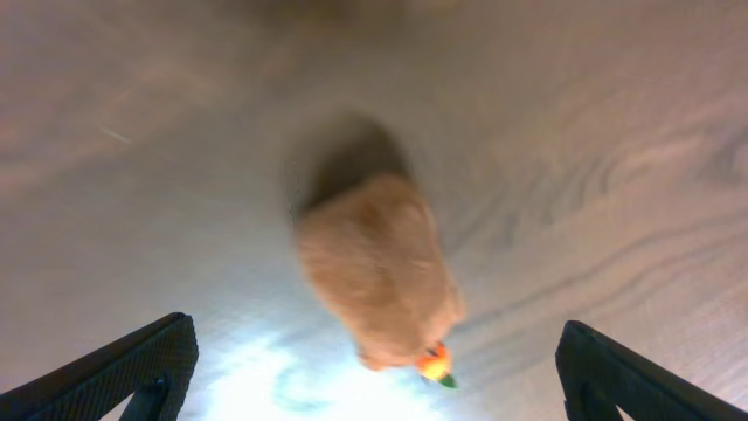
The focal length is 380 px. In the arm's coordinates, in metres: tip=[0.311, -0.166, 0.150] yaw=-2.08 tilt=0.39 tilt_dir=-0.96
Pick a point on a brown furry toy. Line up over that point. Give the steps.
Brown furry toy: at (369, 249)
Going straight down, the gripper lands at: (337, 266)
Offset right in the picture ~ 0.015 m
Offset up in the picture ~ 0.008 m
Picture right, in the arm's axes = (cos(yaw), sin(yaw)) = (cos(-2.08), sin(-2.08)) = (-0.487, -0.873)
Picture up, in the arm's axes = (-sin(yaw), cos(yaw)) = (0.873, -0.487)
Move = offset right * picture right + offset up * picture up = 0.015 * (-0.487, -0.873) + 0.008 * (0.873, -0.487) = (0.000, -0.017) m
Goal = tip + move = (0.311, -0.166) + (0.000, -0.017) = (0.311, -0.183) m
Distance to move = sqrt(0.000**2 + (-0.017)**2) = 0.017 m
Lined up before moving (within 0.02 m)? 0.017 < 0.02, so yes
